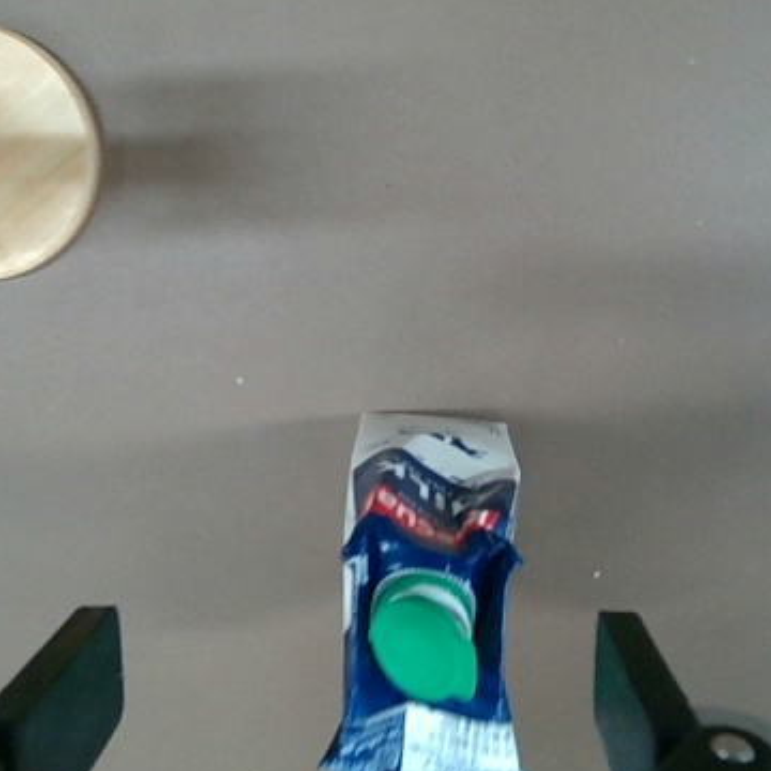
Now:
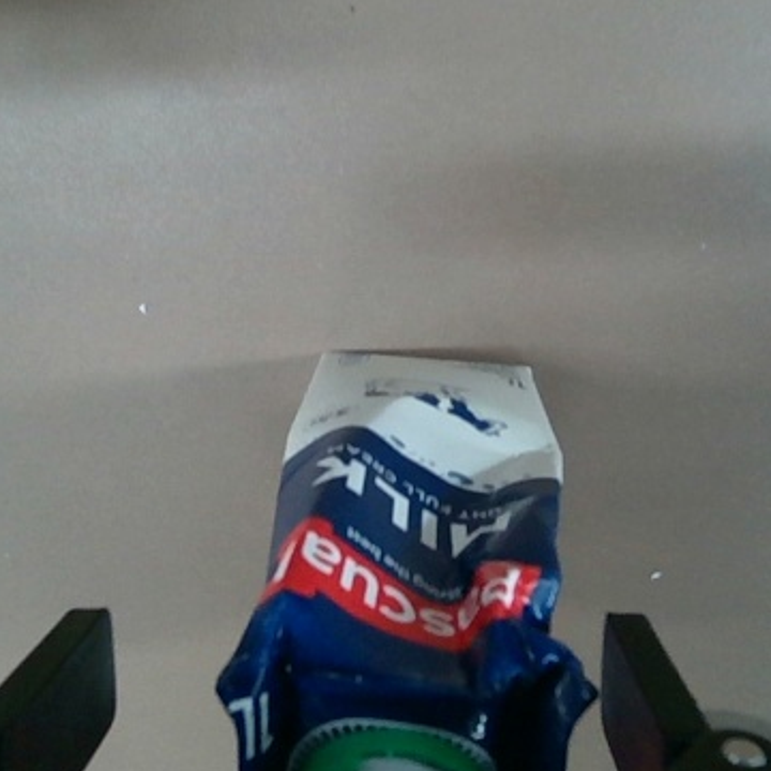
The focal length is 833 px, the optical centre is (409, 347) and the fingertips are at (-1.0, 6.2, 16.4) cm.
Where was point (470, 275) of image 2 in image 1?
[467, 359]
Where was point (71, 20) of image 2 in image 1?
[202, 191]
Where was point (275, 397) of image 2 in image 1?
[328, 443]
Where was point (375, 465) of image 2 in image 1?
[409, 467]
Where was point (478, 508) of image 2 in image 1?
[468, 494]
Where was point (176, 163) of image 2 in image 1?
[268, 284]
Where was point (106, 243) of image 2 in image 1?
[217, 336]
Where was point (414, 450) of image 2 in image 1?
[430, 462]
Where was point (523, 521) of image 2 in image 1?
[493, 498]
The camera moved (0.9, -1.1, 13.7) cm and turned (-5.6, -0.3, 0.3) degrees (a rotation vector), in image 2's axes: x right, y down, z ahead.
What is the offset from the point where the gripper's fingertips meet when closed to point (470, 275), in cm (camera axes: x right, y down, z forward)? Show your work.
Match in image 1: (467, 359)
Lens distortion: small
With the camera's turn undone = (467, 359) rotated by (5.6, 0.3, -0.3) degrees = (471, 277)
Shift in y = 277 − 275 = 2 px, too small to triangulate
Depth ≈ 29.1 cm
Right of the camera = (x − centre x) × depth / focal length = (470 − 409) × 29.1 / 833 = 2.1 cm
Down from the camera = (y − centre y) × depth / focal length = (275 − 347) × 29.1 / 833 = -2.5 cm
From the fingertips = (right, down, depth) − fingertips = (2.1, -2.5, 29.1) − (-1.0, 6.2, 16.4) = (3.1, -8.7, 12.7) cm
Between the fingers? no
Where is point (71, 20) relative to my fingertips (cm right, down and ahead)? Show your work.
Match in image 1: (202, 191)
Lens distortion: small
With the camera's turn undone = (202, 191) rotated by (5.6, 0.3, -0.3) degrees = (201, 106)
Shift in x = 201 − 71 = 130 px
Pixels from centre = 201 − 409 = -208 px
Depth = (focal length × move right − pixels from centre × move ahead) / shift = (833 × 0.9 − (-208) × 13.7) / 130 = (749.7 − (-2849.6)) / 130 = 3599.3 / 130 = 27.7 cm
Right of the camera = (x − centre x) × depth / focal length = (71 − 409) × 27.7 / 833 = -11.2 cm
Down from the camera = (y − centre y) × depth / focal length = (20 − 347) × 27.7 / 833 = -10.9 cm
From the fingertips = (right, down, depth) − fingertips = (-11.2, -10.9, 27.7) − (-1.0, 6.2, 16.4) = (-10.2, -17.1, 11.3) cm
Between the fingers? no
